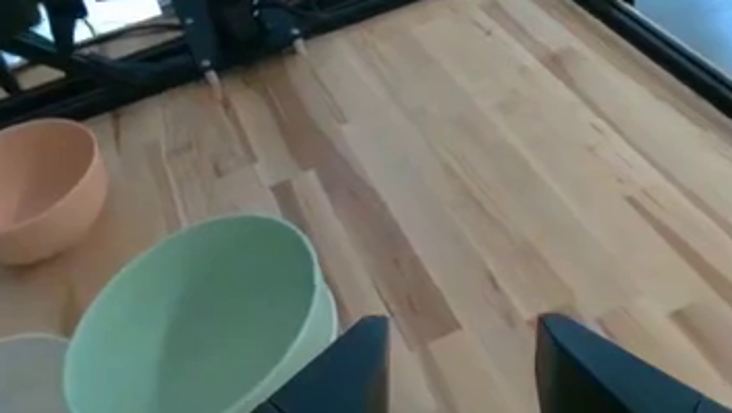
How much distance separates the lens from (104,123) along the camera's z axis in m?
0.771

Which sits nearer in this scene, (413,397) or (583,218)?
(413,397)

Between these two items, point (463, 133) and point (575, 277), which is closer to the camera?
point (575, 277)

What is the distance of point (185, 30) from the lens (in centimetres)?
79.0

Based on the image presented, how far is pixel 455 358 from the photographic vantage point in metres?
0.483

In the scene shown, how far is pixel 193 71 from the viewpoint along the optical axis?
2.616ft

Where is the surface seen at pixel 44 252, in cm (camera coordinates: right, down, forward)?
(-27.6, 4.0, 59.5)

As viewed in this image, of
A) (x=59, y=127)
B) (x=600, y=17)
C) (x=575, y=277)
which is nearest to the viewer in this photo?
(x=575, y=277)

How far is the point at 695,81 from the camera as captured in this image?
0.641 metres

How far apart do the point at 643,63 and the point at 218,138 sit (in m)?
0.448

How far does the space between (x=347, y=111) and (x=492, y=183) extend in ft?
0.621

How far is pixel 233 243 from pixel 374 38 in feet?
1.582

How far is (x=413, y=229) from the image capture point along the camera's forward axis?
579mm

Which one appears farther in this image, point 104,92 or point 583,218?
point 104,92

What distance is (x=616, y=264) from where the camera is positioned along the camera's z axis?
516mm

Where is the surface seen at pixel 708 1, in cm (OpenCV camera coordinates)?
(118.6, -71.1, 227.5)

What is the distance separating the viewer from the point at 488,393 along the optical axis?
459mm

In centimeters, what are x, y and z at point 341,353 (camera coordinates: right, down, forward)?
(-0.3, 1.9, 8.9)

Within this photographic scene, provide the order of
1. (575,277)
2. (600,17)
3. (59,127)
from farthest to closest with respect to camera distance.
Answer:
(600,17), (59,127), (575,277)

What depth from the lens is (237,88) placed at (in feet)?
2.536

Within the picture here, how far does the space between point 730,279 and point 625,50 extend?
307 millimetres

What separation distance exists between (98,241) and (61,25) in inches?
8.17

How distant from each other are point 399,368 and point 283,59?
0.447m
